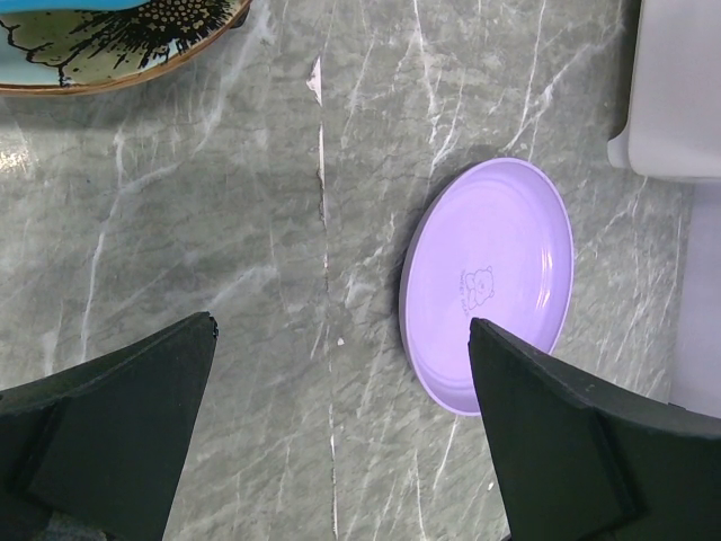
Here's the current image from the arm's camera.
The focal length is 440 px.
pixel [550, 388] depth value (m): 0.086
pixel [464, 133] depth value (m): 0.331
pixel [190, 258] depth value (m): 0.230
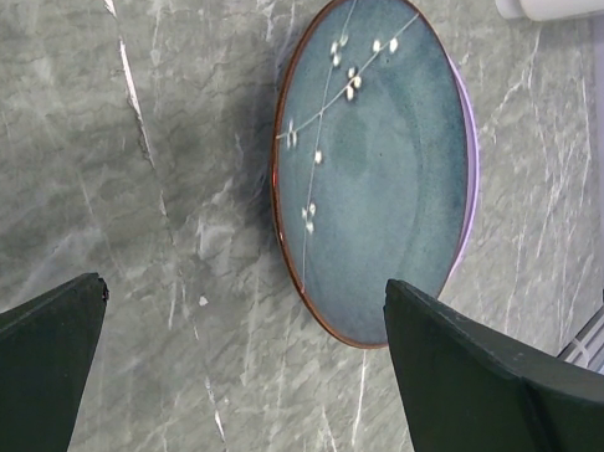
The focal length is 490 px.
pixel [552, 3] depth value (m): 0.423
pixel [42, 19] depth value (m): 0.198
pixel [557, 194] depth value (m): 0.566
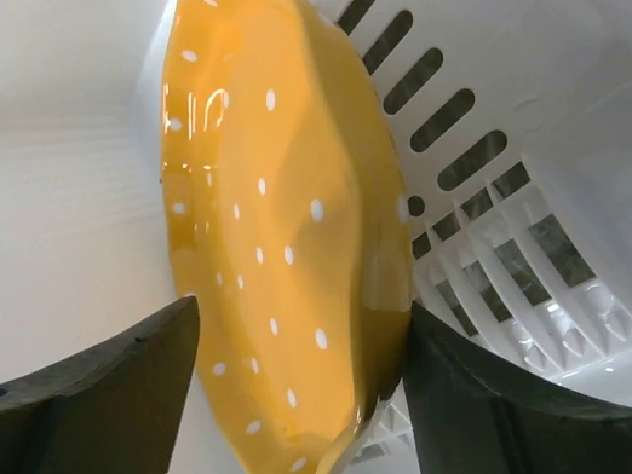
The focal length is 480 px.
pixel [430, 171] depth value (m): 0.179
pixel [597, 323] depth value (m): 0.151
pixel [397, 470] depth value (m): 0.225
